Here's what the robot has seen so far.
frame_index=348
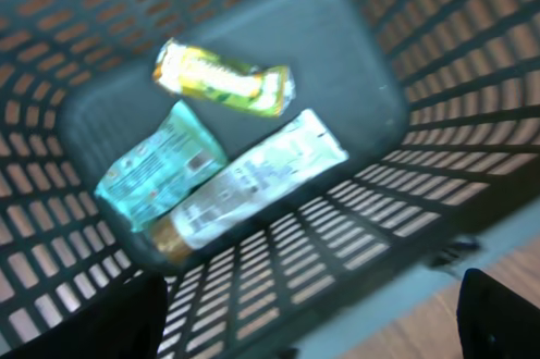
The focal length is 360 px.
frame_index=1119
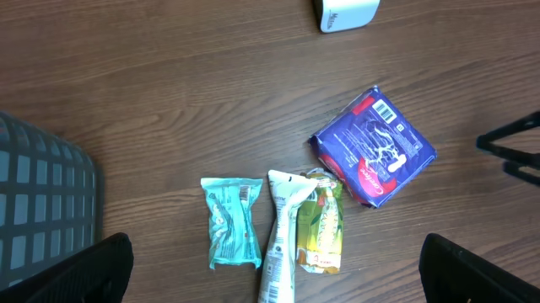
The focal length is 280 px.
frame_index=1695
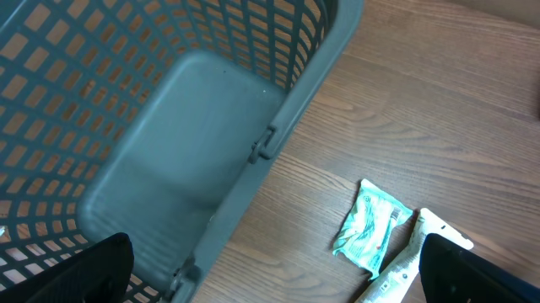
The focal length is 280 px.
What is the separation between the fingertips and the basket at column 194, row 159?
380mm

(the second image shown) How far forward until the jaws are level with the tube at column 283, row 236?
193mm

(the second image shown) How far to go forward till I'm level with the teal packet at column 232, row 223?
223mm

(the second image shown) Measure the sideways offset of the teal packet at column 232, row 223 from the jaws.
left by 53mm

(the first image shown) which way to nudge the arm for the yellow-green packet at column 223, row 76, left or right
left

